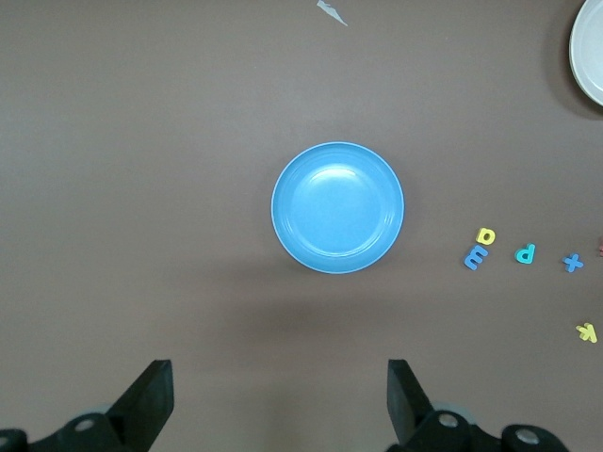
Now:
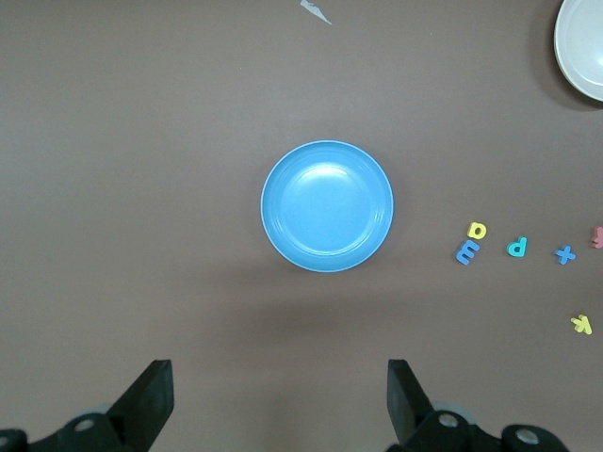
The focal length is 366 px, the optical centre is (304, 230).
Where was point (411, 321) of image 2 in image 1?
[417, 325]
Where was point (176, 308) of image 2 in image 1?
[183, 305]
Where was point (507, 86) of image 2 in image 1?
[520, 93]
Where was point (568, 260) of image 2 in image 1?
[576, 268]
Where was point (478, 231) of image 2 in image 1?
[487, 236]
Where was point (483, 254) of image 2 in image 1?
[491, 260]
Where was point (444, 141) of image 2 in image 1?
[456, 146]
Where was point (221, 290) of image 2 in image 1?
[229, 288]
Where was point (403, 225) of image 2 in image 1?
[413, 229]
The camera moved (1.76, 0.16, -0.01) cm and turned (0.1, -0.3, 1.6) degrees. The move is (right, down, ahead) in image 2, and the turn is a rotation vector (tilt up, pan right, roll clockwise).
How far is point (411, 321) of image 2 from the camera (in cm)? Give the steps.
Match in image 1: (417, 325)
Lens distortion: small
Without the rotation = (417, 325) rotated by (-0.1, 0.3, -1.6) degrees = (422, 323)
Disparity in x = 422 - 411 = 11 px
Pixels from centre = 422 - 304 = 118 px
Depth = (focal length * move right - pixels from centre * move ahead) / disparity = (366 * 1.76 - 118 * (-0.01)) / 11 = (644.16 - (-1.18)) / 11 = 645.34 / 11 = 58.7 cm
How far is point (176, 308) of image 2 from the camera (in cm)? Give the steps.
Match in image 1: (183, 305)
Lens distortion: small
Without the rotation = (183, 305) rotated by (-0.1, 0.3, -1.6) degrees = (187, 309)
Disparity in x = 187 - 176 = 11 px
Pixels from centre = 187 - 304 = -117 px
Depth = (focal length * move right - pixels from centre * move ahead) / disparity = (366 * 1.76 - (-117) * (-0.01)) / 11 = (644.16 - 1.17) / 11 = 642.99 / 11 = 58.5 cm
